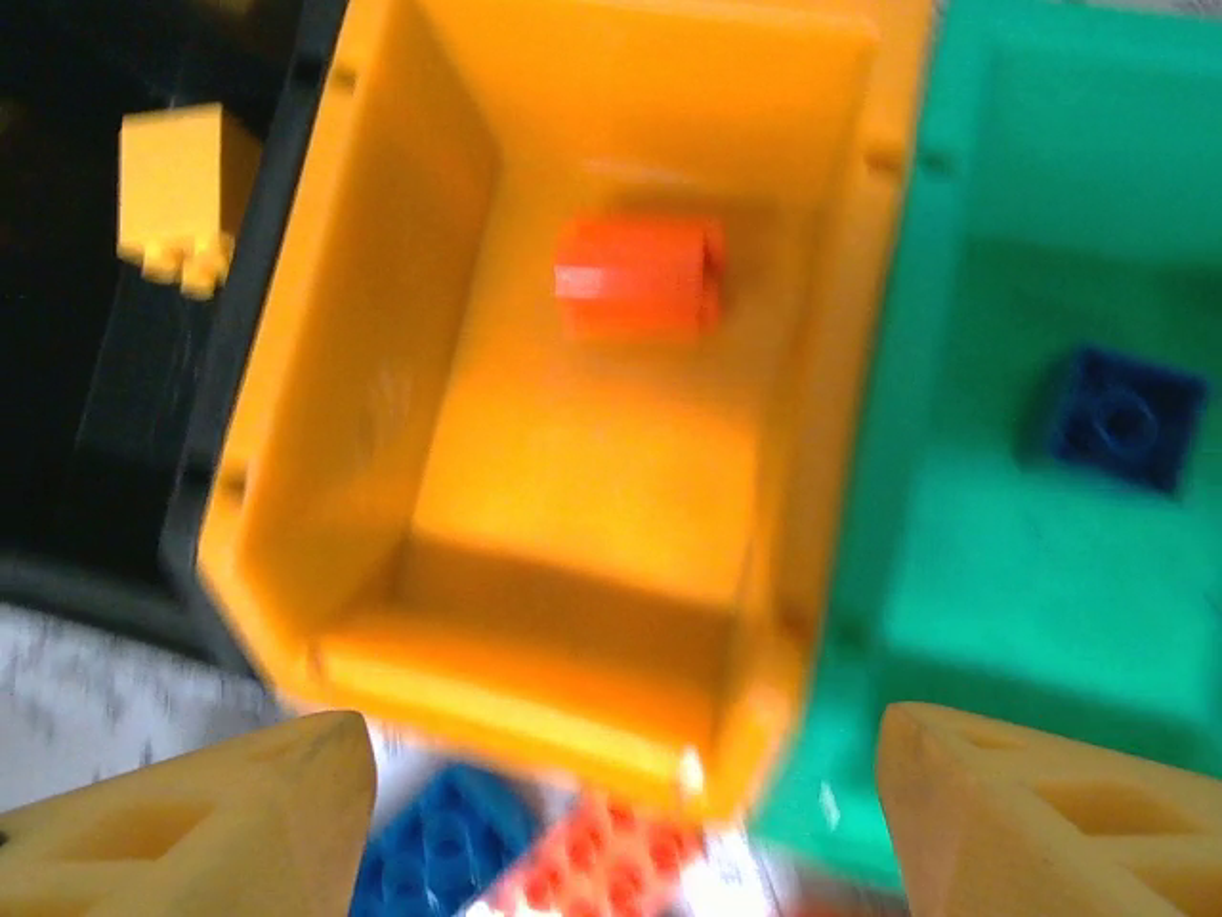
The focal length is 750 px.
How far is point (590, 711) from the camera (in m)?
0.17
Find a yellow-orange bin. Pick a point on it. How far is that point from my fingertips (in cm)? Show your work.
Where the fingertips would meet: pixel (626, 742), depth: about 9.3 cm
Yellow-orange bin: pixel (516, 539), depth: about 21.8 cm
Ahead = object depth - fingertip depth = 21.8 - 9.3 = 12.5 cm
Right of the fingertips: about -3.0 cm
Down from the fingertips: about -1.2 cm
Straight-line distance = sqrt(ahead^2 + right^2 + down^2) = sqrt(12.5^2 + (-3.0)^2 + (-1.2)^2) = 12.9 cm
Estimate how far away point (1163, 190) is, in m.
0.17
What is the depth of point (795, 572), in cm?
13.4
